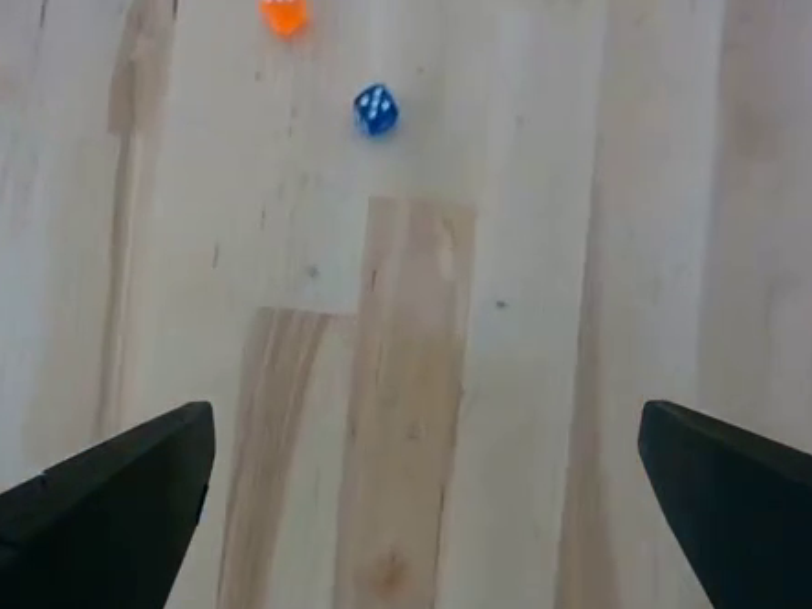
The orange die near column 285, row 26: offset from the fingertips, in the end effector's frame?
Left: 4.7 cm, up: 8.4 cm, forward: 16.2 cm

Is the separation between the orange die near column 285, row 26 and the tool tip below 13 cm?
Nope

